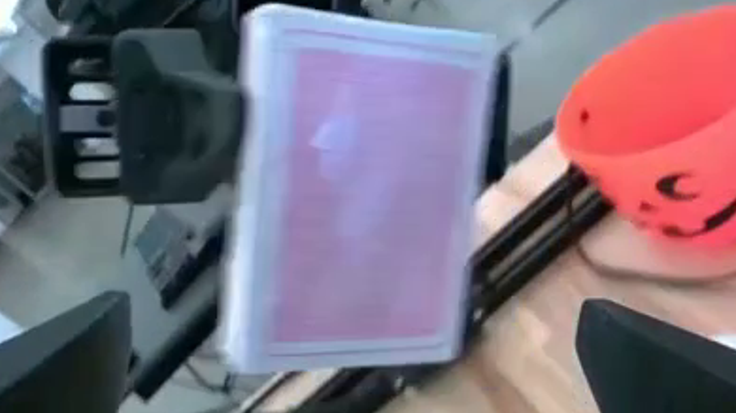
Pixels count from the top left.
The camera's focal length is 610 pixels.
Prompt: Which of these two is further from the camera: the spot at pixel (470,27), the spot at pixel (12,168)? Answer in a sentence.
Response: Of the spot at pixel (470,27) and the spot at pixel (12,168), the camera is farther from the spot at pixel (12,168).

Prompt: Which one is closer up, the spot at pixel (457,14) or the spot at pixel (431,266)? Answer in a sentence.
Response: Of the two, the spot at pixel (457,14) and the spot at pixel (431,266), the one nearest the camera is the spot at pixel (431,266).

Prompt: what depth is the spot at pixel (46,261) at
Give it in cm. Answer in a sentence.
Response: The z-distance from the camera to the spot at pixel (46,261) is 479 cm.

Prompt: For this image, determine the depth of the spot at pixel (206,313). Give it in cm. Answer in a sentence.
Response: The depth of the spot at pixel (206,313) is 97 cm.

